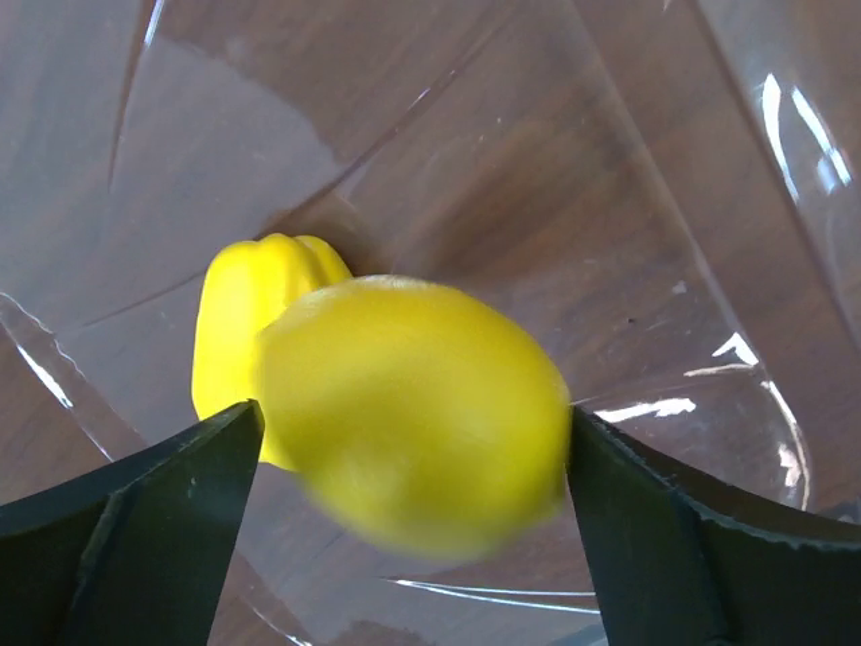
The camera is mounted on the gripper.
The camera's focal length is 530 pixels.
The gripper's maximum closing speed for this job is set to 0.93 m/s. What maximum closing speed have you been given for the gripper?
0.93 m/s

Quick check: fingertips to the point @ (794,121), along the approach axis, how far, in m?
about 0.104 m

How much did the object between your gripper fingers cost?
I can't tell its price from a photo.

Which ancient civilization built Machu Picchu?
The Inca

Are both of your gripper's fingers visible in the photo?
Yes, both are visible.

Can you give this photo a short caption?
Gripper over a brown surface with clear plastic

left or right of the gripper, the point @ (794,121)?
right

